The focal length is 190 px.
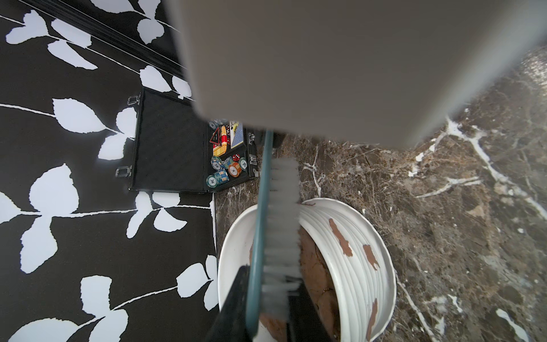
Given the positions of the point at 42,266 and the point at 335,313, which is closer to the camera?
the point at 335,313

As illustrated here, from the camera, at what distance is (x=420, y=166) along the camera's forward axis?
0.285 meters

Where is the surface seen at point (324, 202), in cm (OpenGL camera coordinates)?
(10.0, -6.1, -34.4)

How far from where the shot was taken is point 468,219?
0.244m

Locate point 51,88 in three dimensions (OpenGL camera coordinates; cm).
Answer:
(-51.7, 17.1, -45.4)

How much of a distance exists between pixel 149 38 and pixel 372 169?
0.743 meters

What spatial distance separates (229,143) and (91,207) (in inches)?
14.29

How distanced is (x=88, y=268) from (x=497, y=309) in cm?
67.8

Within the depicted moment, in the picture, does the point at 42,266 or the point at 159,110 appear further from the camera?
the point at 159,110

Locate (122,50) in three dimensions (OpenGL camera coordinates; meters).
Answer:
(-0.463, 0.341, -0.605)

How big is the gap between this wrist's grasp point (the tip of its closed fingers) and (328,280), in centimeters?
16.3

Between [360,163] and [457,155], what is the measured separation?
0.410 feet

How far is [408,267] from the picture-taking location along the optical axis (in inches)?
10.90

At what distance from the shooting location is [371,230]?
0.968 feet

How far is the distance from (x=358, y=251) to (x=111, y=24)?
2.683 feet

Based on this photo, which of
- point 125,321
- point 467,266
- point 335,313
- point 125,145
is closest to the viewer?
point 335,313

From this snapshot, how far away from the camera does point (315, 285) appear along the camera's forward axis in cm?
23.4

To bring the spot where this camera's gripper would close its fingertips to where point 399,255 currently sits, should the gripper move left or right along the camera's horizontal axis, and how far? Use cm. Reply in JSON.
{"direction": "right", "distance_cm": 19.5}

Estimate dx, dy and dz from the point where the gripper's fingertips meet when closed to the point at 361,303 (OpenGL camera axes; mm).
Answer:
(93, -80, -97)

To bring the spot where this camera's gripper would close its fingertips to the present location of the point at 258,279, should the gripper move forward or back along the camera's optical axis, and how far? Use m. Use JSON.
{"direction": "back", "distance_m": 0.030}

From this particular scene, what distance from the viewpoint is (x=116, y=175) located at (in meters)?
0.495

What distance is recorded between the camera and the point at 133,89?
59.6 centimetres

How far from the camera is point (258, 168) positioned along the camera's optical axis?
1.704 feet

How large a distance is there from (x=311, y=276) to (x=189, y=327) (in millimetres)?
474

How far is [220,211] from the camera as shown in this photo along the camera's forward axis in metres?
0.614

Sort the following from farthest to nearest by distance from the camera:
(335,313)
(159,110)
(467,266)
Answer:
(159,110) → (467,266) → (335,313)

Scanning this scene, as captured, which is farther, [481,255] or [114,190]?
[114,190]
